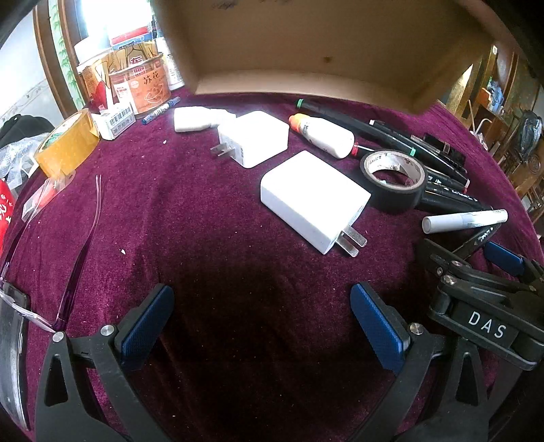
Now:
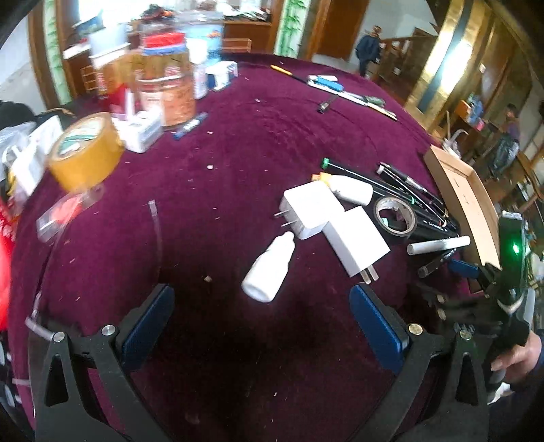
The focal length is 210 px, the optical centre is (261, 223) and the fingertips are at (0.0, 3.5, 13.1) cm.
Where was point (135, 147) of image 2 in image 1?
[106, 135]
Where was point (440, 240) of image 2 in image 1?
[466, 213]
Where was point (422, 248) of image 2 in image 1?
[443, 224]
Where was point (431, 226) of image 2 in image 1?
[451, 192]
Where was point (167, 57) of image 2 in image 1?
[130, 48]
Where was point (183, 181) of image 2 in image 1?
[136, 158]
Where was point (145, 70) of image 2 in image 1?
[114, 64]
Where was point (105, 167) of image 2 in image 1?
[79, 154]
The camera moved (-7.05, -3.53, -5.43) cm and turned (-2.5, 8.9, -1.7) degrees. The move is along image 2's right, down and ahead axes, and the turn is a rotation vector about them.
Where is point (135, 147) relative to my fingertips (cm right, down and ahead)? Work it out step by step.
In image 1: (106, 135)
Lens distortion: too large to triangulate
Depth: about 22.2 cm
Right of the camera: about -16.2 cm
Down from the camera: about -9.8 cm
Offset = (right, down, depth) - fingertips = (-16.2, -9.8, 22.2) - (0.0, 3.5, 13.1) = (-16.2, -13.3, 9.1) cm
Between the fingers? no
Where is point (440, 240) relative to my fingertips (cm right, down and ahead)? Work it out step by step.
In image 1: (466, 213)
Lens distortion: too large to triangulate
Depth: about 20.5 cm
Right of the camera: about 23.9 cm
Down from the camera: about 2.2 cm
Offset = (right, down, depth) - fingertips = (23.9, 2.2, 20.5) - (0.0, 3.5, 13.1) = (23.9, -1.3, 7.4) cm
Between the fingers? no
